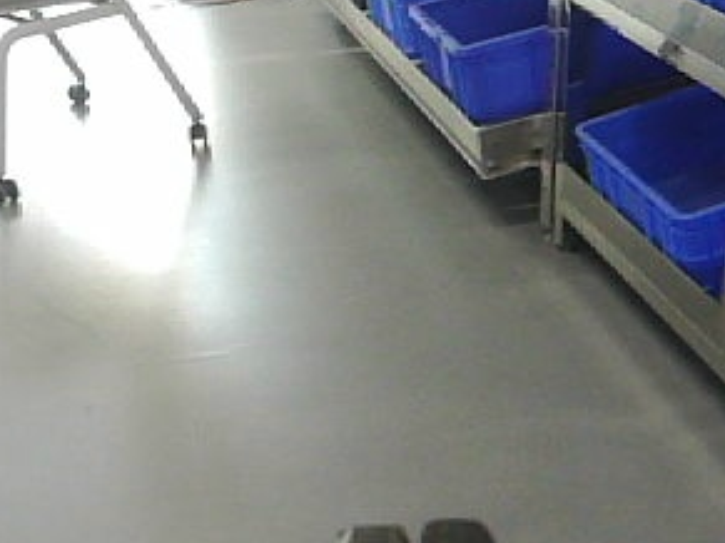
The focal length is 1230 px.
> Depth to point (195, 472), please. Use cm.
174.6
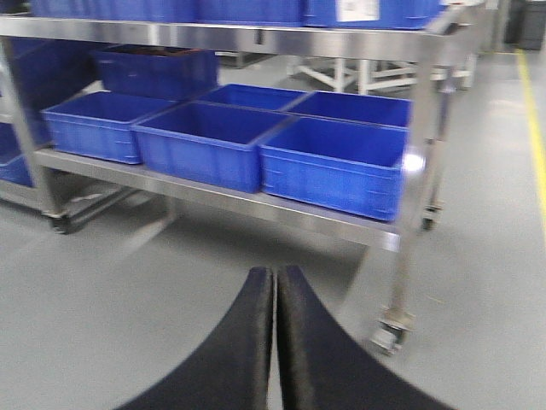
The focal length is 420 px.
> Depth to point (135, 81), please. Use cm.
178.2
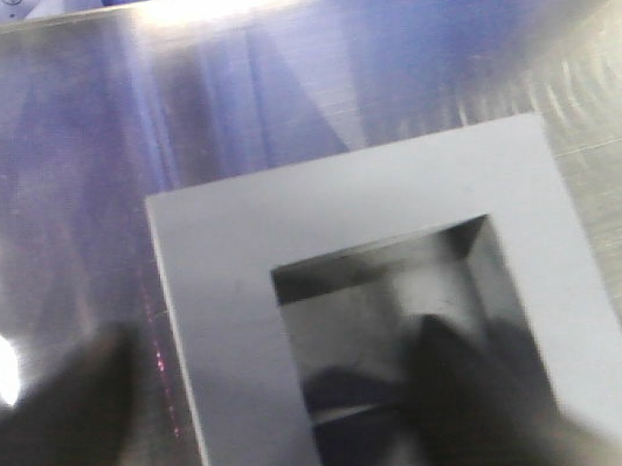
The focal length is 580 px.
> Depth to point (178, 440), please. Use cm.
18.1
